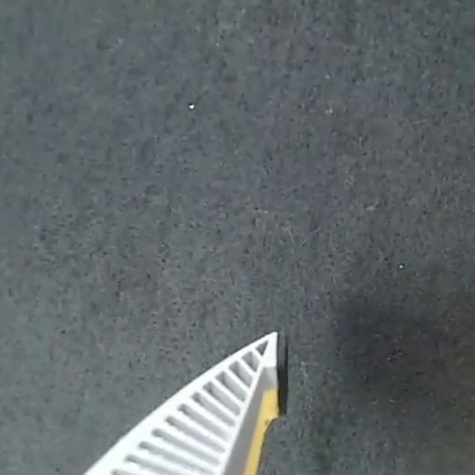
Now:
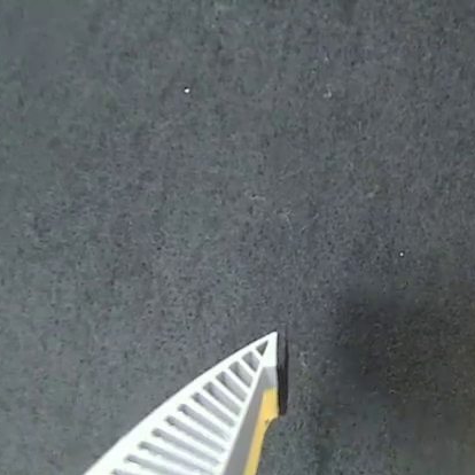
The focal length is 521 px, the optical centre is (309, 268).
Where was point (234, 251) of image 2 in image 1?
[237, 264]
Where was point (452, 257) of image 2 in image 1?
[450, 270]
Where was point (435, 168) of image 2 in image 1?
[433, 182]
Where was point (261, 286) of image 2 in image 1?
[263, 297]
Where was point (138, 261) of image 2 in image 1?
[143, 272]
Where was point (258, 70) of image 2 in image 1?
[261, 87]
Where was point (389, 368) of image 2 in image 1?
[389, 379]
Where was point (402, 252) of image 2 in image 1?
[401, 265]
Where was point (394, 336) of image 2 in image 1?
[393, 347]
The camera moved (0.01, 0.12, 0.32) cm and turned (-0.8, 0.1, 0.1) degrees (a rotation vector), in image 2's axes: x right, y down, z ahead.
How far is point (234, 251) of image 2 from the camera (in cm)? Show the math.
Match in image 1: (237, 264)
Lens distortion: small
With the camera's turn undone = (237, 264) rotated by (0.8, -0.1, -0.1) degrees = (236, 257)
Shift in y = 257 - 251 = 6 px, too small to triangulate
Estimated depth ≈ 14.8 cm
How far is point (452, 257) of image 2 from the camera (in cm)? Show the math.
Match in image 1: (450, 270)
Lens distortion: small
With the camera's turn undone = (450, 270) rotated by (0.8, -0.1, -0.1) degrees = (449, 262)
Shift in y = 262 - 257 = 5 px, too small to triangulate
Estimated depth ≈ 14.4 cm
